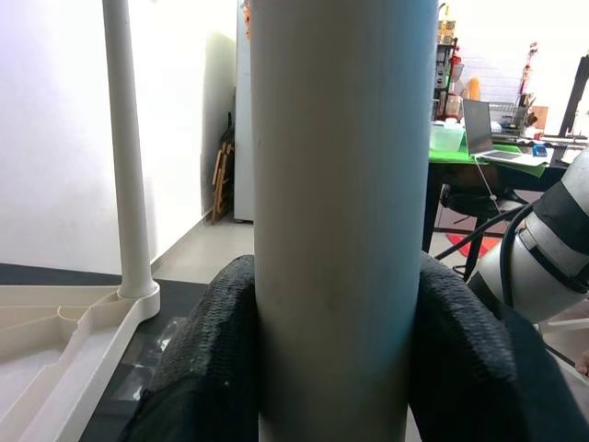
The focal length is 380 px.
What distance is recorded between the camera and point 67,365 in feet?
1.174

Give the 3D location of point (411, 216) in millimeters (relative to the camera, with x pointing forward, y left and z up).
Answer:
(61, -18, 0)

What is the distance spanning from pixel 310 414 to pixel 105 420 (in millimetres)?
320

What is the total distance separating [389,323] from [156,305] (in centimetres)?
44.2

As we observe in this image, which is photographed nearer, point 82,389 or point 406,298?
point 406,298

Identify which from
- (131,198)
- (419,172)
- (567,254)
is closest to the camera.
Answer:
(419,172)

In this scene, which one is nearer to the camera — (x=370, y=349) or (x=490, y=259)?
(x=370, y=349)

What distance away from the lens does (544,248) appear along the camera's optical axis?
10.36 inches

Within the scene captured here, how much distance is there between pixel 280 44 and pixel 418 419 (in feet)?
0.231

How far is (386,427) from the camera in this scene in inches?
2.77

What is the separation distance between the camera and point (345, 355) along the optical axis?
0.064 metres

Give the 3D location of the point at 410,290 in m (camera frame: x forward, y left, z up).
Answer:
(0.065, -0.019, -0.013)

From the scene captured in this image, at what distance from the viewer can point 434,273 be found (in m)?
0.073

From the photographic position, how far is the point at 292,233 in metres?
0.061

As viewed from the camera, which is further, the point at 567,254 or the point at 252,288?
the point at 567,254

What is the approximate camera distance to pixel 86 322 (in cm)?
39.5

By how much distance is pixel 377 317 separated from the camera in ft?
0.206

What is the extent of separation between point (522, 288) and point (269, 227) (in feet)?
0.918

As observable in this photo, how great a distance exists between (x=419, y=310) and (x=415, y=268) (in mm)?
10

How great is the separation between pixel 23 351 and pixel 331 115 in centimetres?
43.8

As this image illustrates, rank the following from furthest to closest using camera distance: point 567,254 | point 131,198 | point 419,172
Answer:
point 131,198 → point 567,254 → point 419,172

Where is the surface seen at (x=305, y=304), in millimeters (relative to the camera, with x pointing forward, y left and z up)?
(62, -1, -15)

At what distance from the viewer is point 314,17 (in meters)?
0.054
